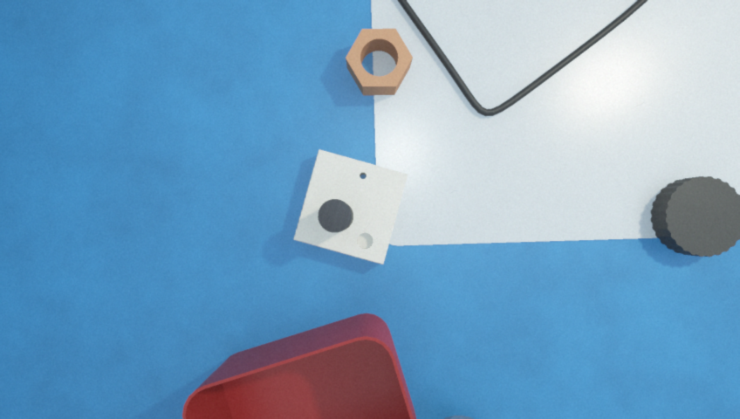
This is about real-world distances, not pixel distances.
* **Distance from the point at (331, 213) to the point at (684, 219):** 23 cm
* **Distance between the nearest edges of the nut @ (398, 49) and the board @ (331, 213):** 5 cm
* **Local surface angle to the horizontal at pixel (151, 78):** 0 deg
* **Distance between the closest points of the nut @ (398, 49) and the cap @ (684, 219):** 19 cm
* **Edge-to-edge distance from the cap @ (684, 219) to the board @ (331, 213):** 17 cm
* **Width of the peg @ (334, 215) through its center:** 2 cm
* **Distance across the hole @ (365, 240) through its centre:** 1 cm
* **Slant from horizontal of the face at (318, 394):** 0 deg
